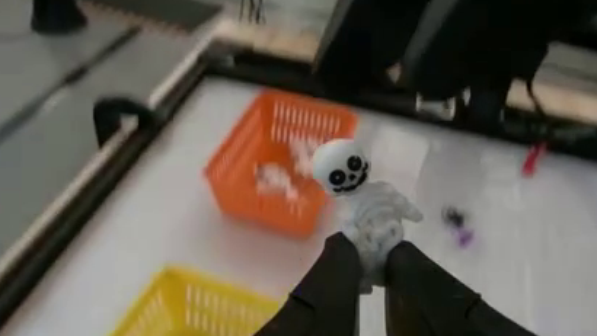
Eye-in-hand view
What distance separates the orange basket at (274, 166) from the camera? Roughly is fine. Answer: Depth: 0.49 meters.
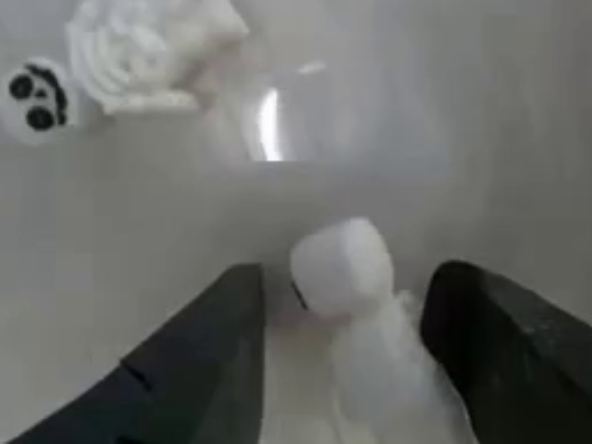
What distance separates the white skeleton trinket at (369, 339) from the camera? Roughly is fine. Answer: Depth: 0.10 meters.
